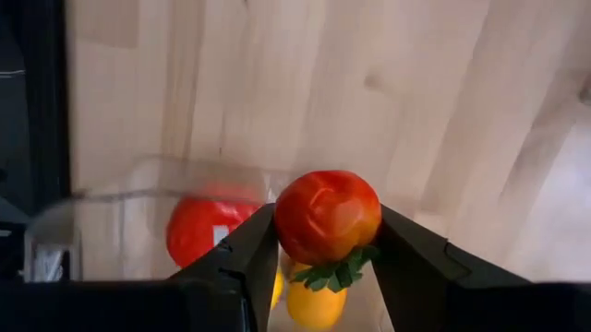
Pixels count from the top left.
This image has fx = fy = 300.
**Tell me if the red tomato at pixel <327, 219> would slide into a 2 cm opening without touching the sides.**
No

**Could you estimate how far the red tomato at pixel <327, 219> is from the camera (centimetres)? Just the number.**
8.5

